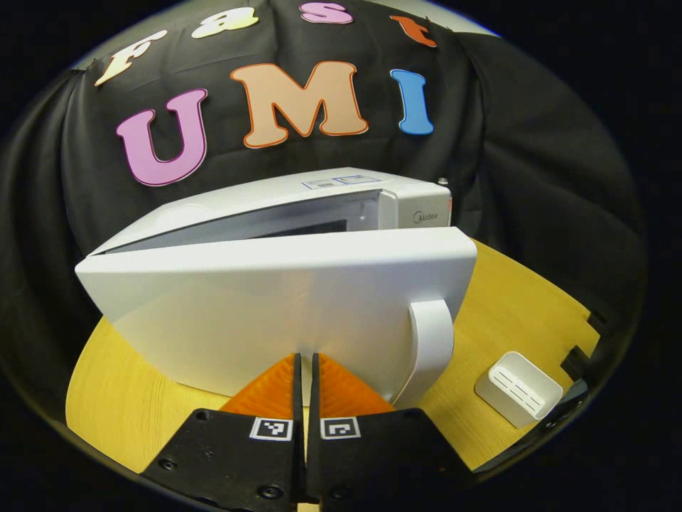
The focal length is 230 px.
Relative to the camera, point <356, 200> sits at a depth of 20.3 cm.
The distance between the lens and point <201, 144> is 43.4 cm.
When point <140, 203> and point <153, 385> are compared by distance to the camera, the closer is point <153, 385>.
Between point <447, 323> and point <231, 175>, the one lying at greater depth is point <231, 175>.
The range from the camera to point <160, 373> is 22.7 cm.
